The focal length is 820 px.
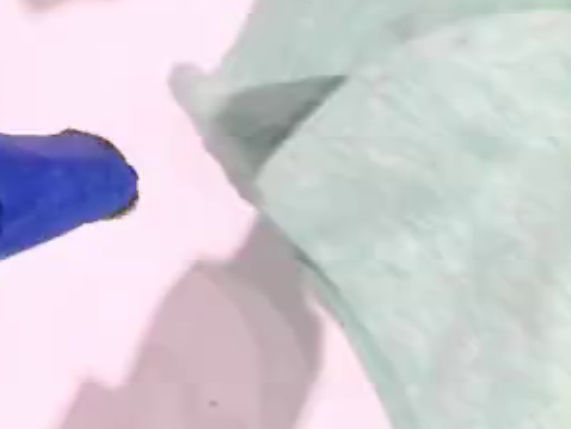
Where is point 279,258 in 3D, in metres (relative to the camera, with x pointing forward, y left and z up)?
(0.189, 0.002, -0.011)

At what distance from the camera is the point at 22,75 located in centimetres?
22.8

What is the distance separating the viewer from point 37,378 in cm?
21.3

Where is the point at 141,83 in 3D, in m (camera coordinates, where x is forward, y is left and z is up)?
(0.209, 0.037, 0.037)

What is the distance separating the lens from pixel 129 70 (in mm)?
212

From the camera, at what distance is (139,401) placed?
0.201 m

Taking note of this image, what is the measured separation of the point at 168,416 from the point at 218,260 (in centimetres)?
4.3

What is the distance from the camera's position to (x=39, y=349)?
214 millimetres

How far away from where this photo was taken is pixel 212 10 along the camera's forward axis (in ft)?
0.667

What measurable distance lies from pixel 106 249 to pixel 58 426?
0.051 m

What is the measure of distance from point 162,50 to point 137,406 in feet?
0.322

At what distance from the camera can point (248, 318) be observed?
192mm

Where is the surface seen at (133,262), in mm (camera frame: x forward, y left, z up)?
(205, 38, -13)

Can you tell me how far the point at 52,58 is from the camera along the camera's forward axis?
223 millimetres

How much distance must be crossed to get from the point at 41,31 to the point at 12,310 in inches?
3.40

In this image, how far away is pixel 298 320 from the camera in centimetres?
18.8

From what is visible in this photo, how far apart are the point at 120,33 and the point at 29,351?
0.314ft
